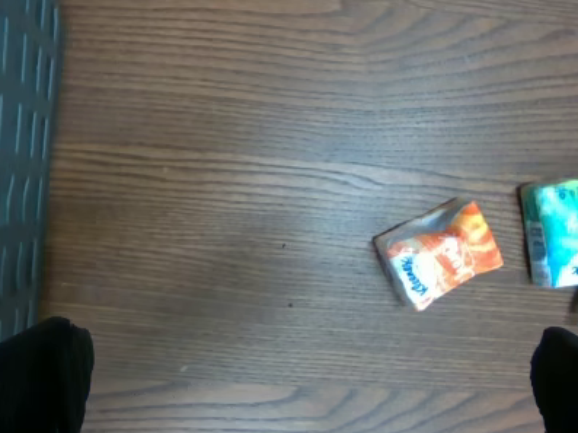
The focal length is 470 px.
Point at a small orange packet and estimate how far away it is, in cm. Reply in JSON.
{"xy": [440, 248], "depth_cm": 31.7}
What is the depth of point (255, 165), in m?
0.340
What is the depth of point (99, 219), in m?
0.328
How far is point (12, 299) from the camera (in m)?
0.257
